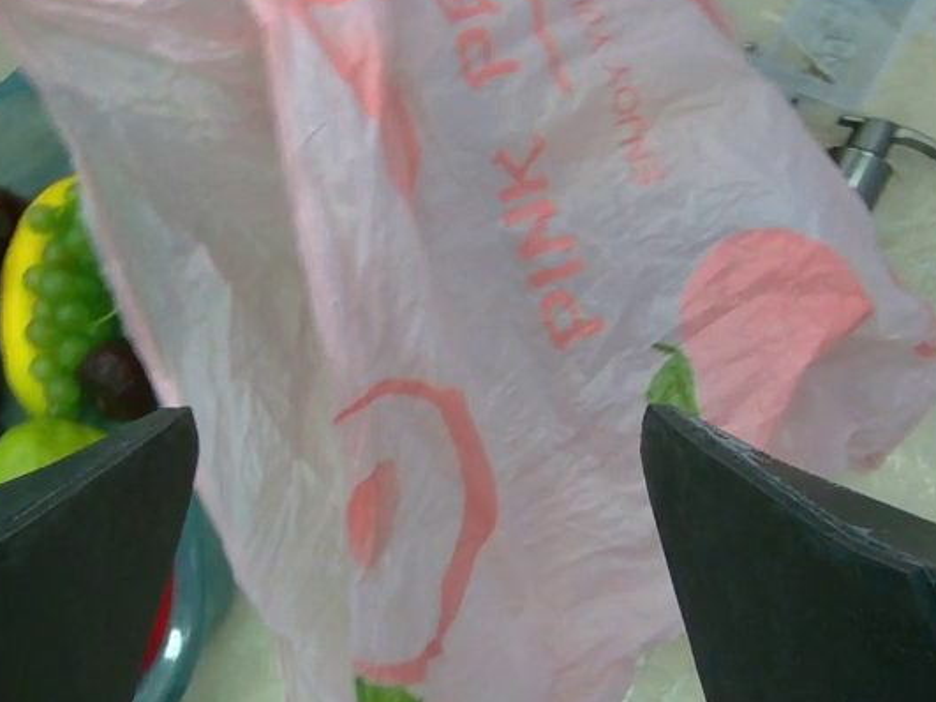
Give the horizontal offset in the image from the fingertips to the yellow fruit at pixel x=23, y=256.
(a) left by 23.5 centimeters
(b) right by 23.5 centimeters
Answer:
a
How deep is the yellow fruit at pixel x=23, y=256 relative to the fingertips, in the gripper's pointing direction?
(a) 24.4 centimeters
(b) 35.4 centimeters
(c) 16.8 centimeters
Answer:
a
